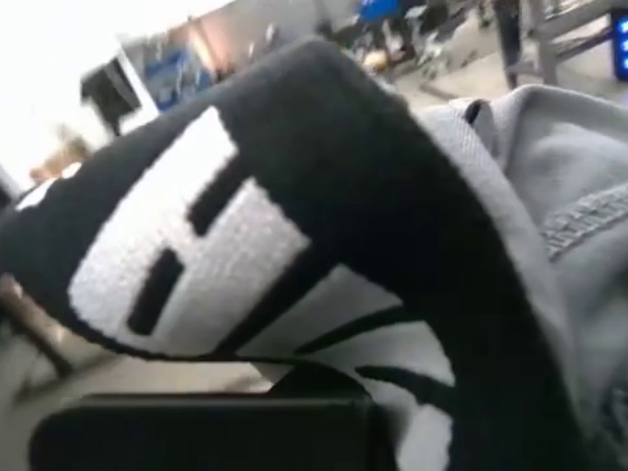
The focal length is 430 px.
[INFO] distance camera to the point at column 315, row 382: 63 mm
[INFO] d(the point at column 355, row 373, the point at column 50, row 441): 39 mm
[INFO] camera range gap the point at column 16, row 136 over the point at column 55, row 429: 3953 mm
